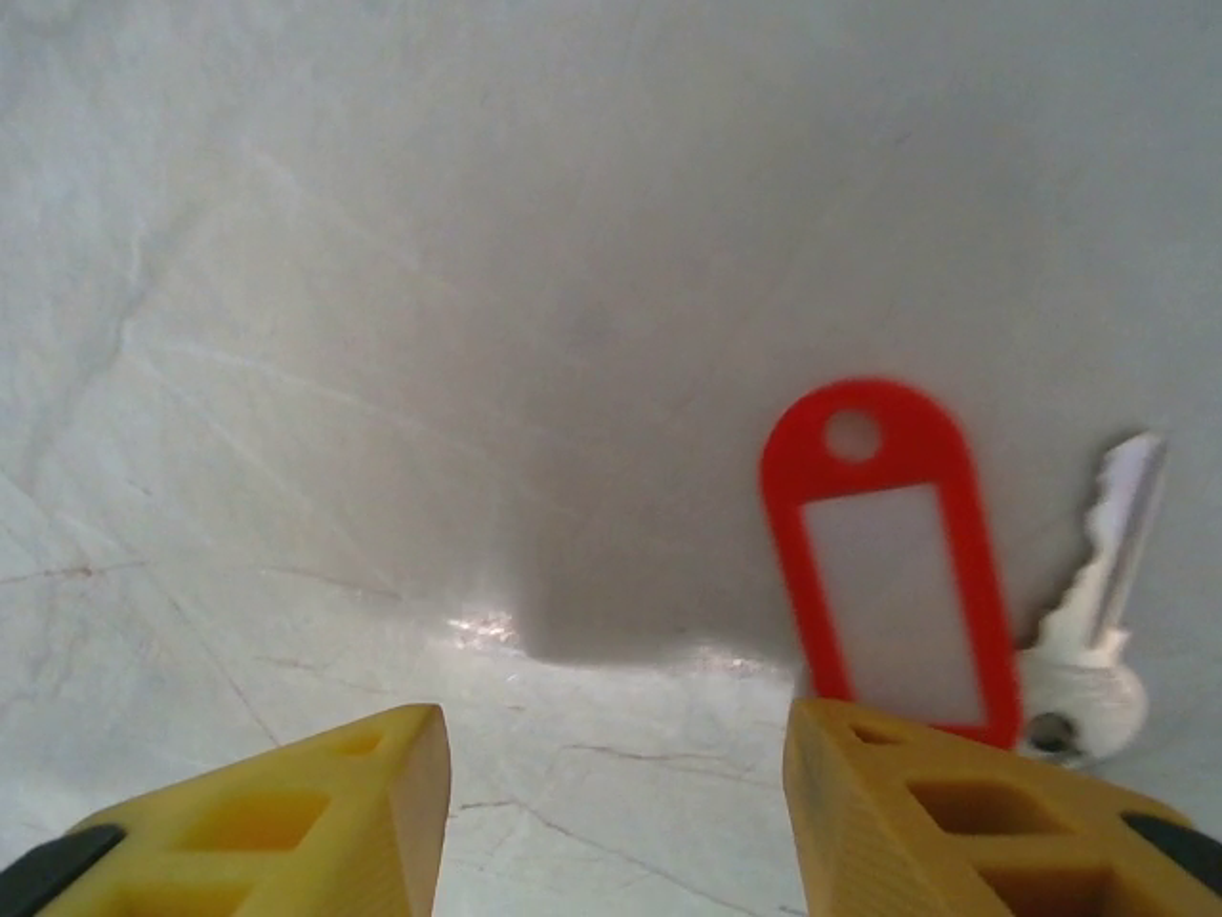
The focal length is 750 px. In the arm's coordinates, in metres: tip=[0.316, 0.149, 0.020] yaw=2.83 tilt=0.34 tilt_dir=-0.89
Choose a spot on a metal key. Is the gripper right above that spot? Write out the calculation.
Metal key: pixel (1083, 698)
Where the gripper would land: (633, 701)
Gap right in the image ≈ 0.053 m
Gap up in the image ≈ 0.010 m
Image right, in the arm's axes = (cos(yaw), sin(yaw)) = (cos(2.83), sin(2.83)) = (-0.952, 0.307)
Image up, in the arm's axes = (-sin(yaw), cos(yaw)) = (-0.307, -0.952)
Move = gap right · image right + gap up · image up = 0.053 · (-0.952, 0.307) + 0.010 · (-0.307, -0.952) = (-0.054, 0.007) m
Target = tip + move = (0.316, 0.149) + (-0.054, 0.007) = (0.262, 0.156) m
Distance to move = √((-0.054)² + 0.007²) = 0.054 m
Lined up (within 0.02 m)? 0.054 ≥ 0.02, so no
